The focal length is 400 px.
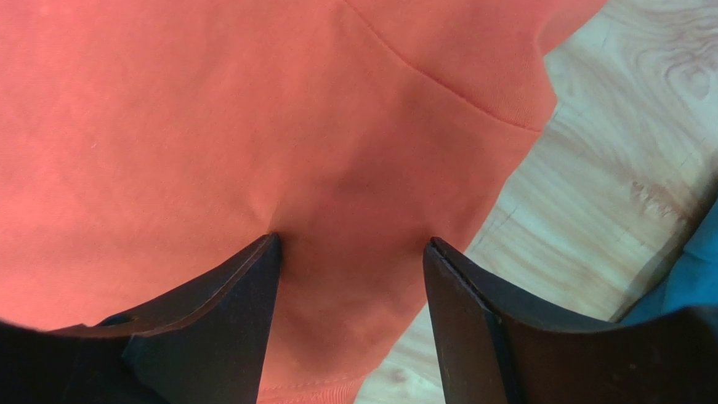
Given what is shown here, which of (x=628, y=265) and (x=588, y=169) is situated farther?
(x=628, y=265)

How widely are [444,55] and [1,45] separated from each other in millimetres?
138

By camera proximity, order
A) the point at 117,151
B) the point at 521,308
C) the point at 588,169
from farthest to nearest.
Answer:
the point at 588,169, the point at 117,151, the point at 521,308

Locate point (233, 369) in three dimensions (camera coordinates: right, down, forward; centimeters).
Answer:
(-3.0, 4.0, 9.4)

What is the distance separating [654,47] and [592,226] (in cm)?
7.7

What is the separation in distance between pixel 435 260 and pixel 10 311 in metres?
0.157

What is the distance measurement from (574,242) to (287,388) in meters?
0.147

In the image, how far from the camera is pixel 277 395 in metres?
0.180

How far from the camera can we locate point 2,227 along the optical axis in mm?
133

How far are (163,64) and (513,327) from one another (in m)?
0.123

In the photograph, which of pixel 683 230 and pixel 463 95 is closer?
pixel 463 95

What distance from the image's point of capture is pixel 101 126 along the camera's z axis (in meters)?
0.127

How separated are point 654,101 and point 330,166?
0.135 m

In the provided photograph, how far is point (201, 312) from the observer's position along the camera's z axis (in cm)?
7.8

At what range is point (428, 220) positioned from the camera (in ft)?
0.528

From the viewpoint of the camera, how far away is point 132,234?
14.3 cm

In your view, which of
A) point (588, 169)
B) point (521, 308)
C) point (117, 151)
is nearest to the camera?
point (521, 308)

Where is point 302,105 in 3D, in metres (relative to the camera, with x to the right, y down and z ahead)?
(-0.020, -0.034, 0.139)

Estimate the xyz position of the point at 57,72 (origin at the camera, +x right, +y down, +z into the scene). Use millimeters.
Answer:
(-93, -40, 119)

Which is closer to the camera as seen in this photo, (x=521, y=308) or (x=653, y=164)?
(x=521, y=308)

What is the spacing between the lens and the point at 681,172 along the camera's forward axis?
0.589 ft

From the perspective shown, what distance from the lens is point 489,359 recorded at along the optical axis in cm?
7.8

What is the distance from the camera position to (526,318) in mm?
73
